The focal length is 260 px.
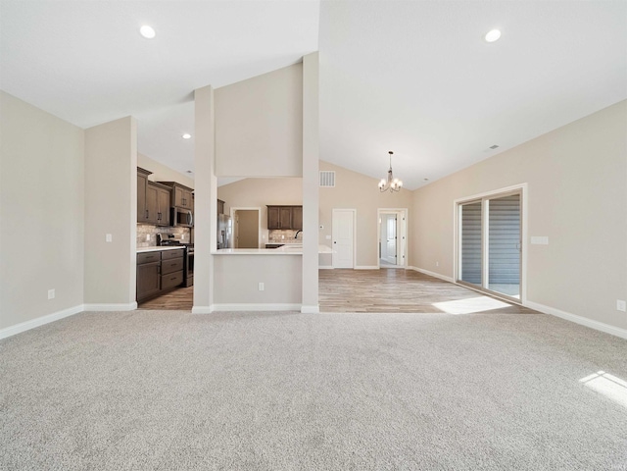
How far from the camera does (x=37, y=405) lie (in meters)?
1.68

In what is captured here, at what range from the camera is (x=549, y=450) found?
1350mm

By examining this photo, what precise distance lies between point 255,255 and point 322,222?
499 cm

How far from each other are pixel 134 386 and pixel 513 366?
3098mm

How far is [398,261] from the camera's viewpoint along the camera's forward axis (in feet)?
31.0

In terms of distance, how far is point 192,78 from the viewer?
3.43m

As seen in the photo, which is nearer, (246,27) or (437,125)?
(246,27)

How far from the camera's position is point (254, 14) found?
2725 millimetres

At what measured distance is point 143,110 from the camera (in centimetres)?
377

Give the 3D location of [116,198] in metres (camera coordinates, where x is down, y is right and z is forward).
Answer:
(-0.54, -2.91, 3.79)

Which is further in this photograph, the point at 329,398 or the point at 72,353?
the point at 72,353

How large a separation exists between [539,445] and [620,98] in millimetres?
3856

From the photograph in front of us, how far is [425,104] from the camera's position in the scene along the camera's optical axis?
4078 mm

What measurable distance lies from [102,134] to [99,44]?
1.65 m

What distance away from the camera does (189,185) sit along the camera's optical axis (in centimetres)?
714

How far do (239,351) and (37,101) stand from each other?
3.75 m

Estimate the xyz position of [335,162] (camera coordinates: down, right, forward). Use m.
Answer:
(-2.37, 0.72, 8.34)

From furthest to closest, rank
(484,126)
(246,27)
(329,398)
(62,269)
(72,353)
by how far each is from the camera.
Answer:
(484,126) > (62,269) > (246,27) > (72,353) > (329,398)

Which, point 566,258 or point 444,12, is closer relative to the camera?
point 444,12

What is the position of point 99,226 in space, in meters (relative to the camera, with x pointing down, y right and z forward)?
(-0.14, -3.16, 3.79)

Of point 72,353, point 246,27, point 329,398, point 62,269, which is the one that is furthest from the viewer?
point 62,269

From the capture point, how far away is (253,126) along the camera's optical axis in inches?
153

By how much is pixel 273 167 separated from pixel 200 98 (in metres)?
1.42
